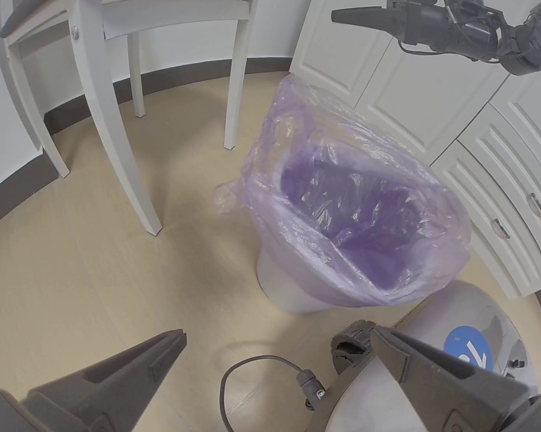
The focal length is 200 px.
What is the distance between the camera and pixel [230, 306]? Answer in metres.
0.347 m.
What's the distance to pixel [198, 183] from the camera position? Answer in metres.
0.491 m.
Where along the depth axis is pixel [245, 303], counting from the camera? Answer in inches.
14.0 in.
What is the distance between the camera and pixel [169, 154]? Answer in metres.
0.528 m.
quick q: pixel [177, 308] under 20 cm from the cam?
Nope.
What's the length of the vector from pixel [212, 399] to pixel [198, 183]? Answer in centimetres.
46.4 cm.
